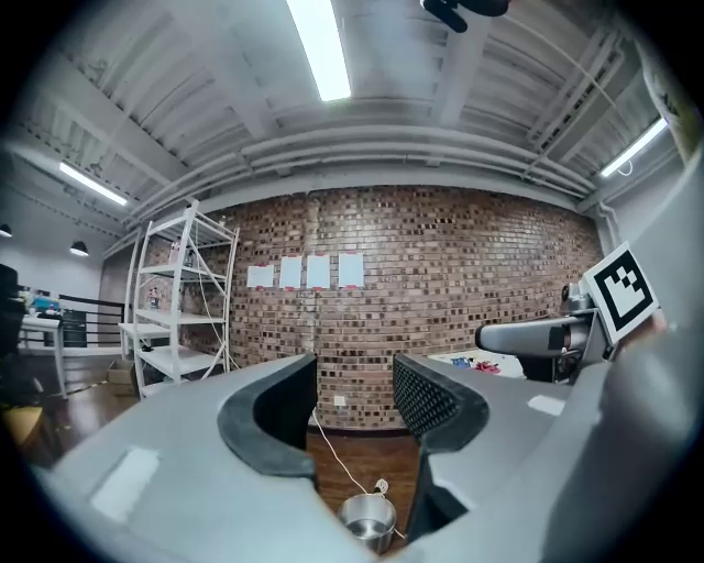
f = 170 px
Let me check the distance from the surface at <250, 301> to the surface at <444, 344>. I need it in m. about 1.80 meters
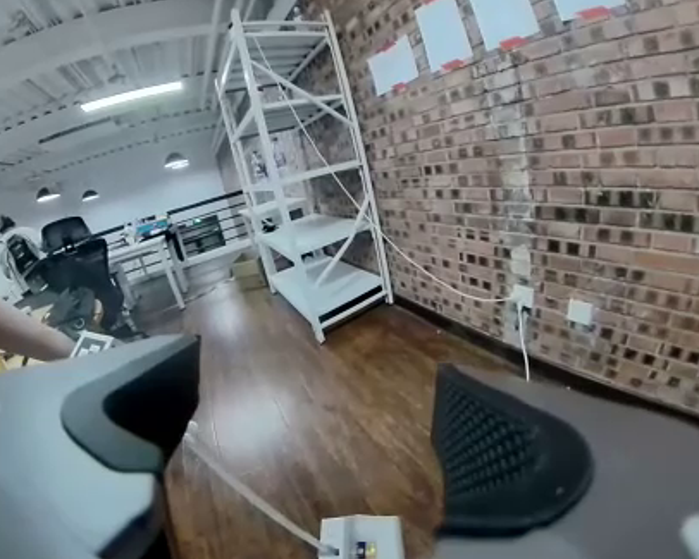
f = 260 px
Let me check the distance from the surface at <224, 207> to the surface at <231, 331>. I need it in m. about 3.39 meters
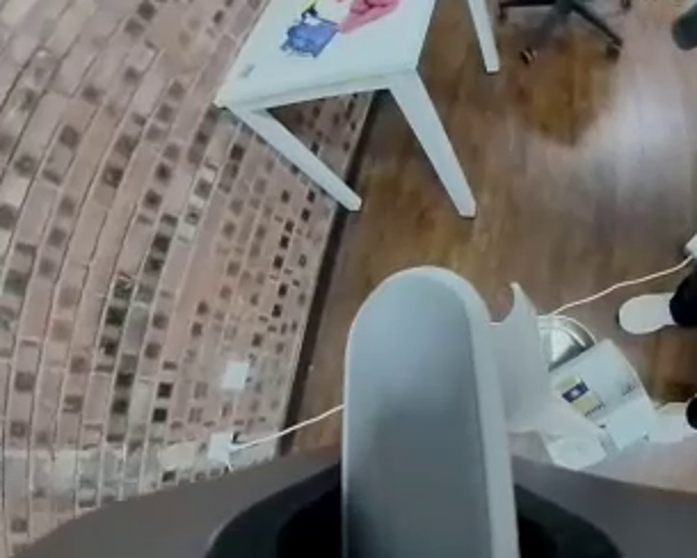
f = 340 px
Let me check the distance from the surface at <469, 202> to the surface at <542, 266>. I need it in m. about 0.34 meters
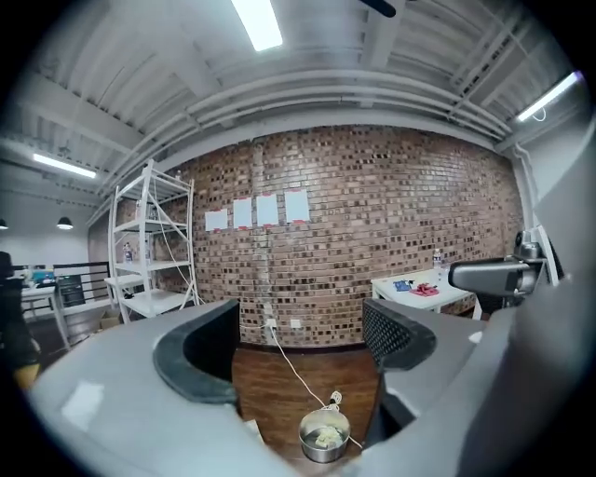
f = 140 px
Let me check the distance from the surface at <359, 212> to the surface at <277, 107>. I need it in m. about 1.57 meters
